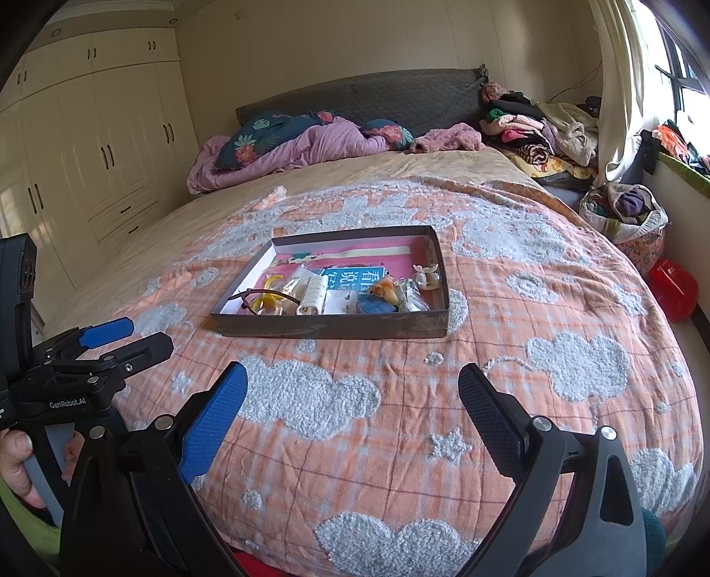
- Does the camera see pixel 508,137 from a shorter distance than pixel 313,404?
- no
- Find the distance between pixel 220,482 and the camera.
- 0.197 m
- I'd like to know which is nearer the camera: pixel 520,424 or pixel 170,181.
- pixel 520,424
- Give me the depth of pixel 458,334.
- 0.284 m
- How far apart are pixel 343,276 and pixel 520,424 in real space, point to point?
- 0.363 m
